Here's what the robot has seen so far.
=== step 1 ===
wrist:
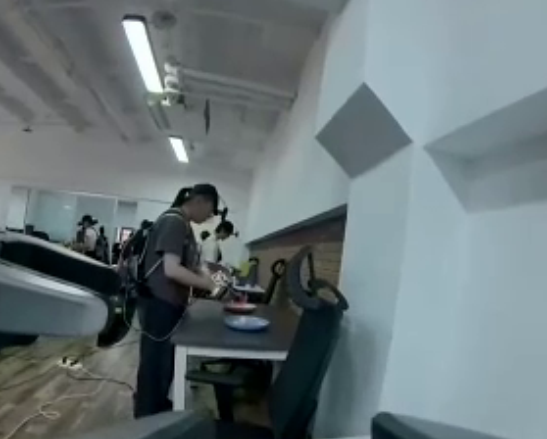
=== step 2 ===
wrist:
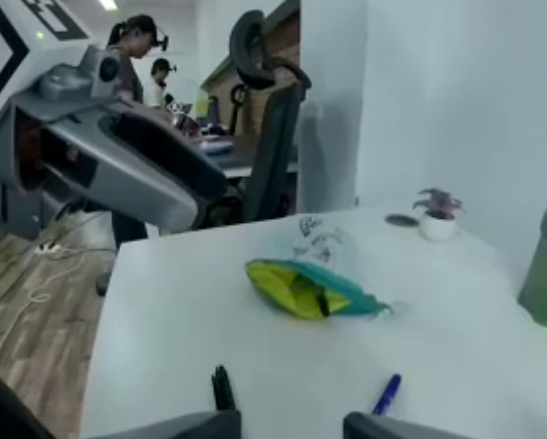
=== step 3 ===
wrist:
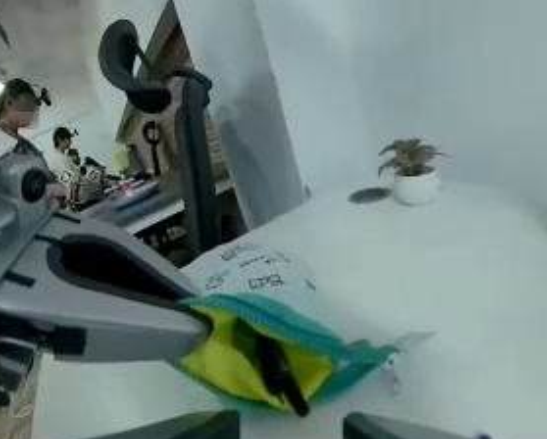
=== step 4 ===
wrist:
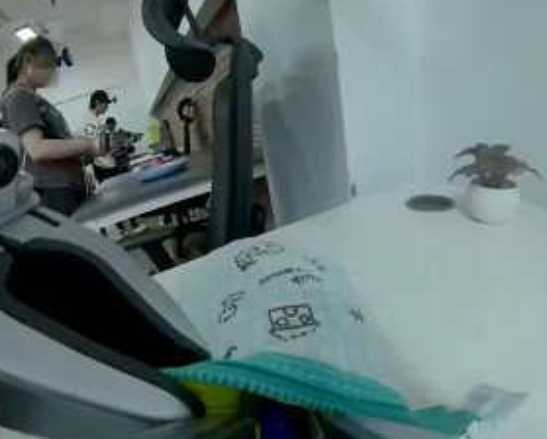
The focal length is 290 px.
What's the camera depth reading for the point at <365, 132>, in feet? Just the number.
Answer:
1.7
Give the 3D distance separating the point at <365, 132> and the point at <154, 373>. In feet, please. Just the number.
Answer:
1.7
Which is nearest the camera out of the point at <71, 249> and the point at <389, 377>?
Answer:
point at <71, 249>
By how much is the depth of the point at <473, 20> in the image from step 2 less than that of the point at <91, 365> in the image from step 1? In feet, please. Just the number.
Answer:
5.5
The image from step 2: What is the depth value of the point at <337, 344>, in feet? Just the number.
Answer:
0.9
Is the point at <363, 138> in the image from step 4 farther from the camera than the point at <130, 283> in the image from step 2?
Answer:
Yes
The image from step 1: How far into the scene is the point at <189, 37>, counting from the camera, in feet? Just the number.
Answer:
8.1
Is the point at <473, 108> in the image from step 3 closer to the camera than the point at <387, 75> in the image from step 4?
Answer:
Yes
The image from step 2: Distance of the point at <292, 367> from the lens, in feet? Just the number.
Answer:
0.8
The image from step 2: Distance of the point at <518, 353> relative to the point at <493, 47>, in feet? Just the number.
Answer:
1.9
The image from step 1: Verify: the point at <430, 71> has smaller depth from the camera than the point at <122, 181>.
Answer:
Yes
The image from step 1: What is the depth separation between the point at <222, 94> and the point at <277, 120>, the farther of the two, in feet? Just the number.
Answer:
2.1
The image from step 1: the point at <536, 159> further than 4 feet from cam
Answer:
No
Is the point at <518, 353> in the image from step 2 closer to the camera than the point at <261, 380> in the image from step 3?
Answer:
No
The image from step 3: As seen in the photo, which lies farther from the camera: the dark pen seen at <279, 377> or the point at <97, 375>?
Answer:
point at <97, 375>
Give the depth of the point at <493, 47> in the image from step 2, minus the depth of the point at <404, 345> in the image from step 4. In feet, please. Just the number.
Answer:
1.0
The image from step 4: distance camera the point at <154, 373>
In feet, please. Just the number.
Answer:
0.3
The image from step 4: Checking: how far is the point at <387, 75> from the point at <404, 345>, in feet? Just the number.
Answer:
1.6
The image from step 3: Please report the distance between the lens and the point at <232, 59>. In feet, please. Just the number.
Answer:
2.1
